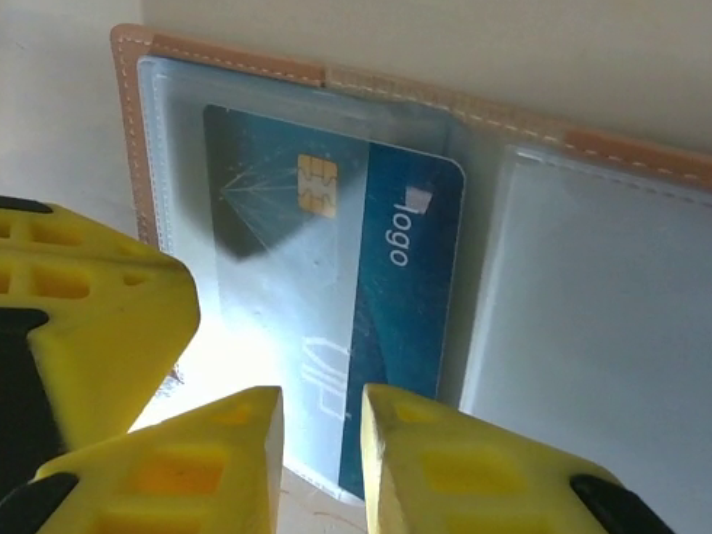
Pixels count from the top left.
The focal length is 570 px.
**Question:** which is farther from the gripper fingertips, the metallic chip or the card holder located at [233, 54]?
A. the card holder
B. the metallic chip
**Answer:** A

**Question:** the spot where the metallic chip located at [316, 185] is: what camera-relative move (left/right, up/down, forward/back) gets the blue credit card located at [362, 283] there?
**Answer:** Left by 0.009 m; up by 0.019 m; back by 0.003 m

